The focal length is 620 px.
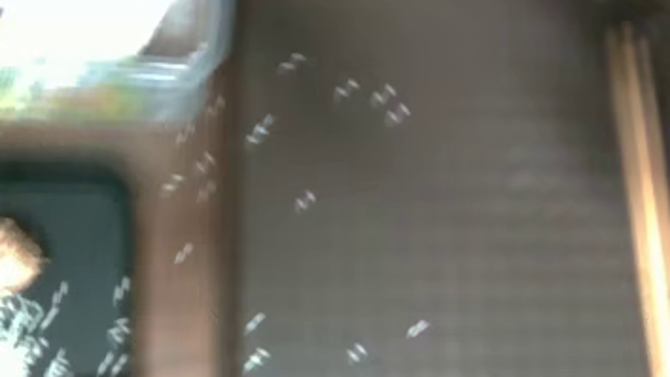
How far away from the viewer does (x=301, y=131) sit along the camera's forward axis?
39.1 centimetres

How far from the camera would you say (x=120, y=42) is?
0.375 metres

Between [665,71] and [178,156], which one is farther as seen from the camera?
[665,71]

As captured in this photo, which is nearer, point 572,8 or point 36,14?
point 36,14

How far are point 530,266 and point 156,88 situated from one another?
9.90 inches

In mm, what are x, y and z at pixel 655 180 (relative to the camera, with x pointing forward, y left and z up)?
(427, -207, 4)

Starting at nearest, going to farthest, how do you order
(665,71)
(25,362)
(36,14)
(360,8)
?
1. (25,362)
2. (36,14)
3. (360,8)
4. (665,71)

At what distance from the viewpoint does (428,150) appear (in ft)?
1.328

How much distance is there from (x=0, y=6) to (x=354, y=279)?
0.276 meters

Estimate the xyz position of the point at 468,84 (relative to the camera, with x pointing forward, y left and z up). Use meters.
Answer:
(0.422, -0.085, 0.067)

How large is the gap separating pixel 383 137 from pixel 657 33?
0.692 ft

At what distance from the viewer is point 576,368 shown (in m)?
0.387

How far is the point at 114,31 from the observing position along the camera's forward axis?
37.6cm

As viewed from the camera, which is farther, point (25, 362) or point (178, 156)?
point (178, 156)

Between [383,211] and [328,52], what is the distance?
11.0 cm

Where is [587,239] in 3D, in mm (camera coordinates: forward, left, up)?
(410, -159, -33)

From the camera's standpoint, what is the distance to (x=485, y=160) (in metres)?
0.411

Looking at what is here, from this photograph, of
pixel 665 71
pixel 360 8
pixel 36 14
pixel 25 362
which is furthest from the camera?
pixel 665 71

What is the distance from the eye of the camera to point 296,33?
1.338ft

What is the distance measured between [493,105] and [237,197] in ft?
0.586

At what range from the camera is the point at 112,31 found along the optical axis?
1.232 ft

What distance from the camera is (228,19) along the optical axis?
0.401 m

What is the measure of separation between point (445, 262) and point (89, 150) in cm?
22.9
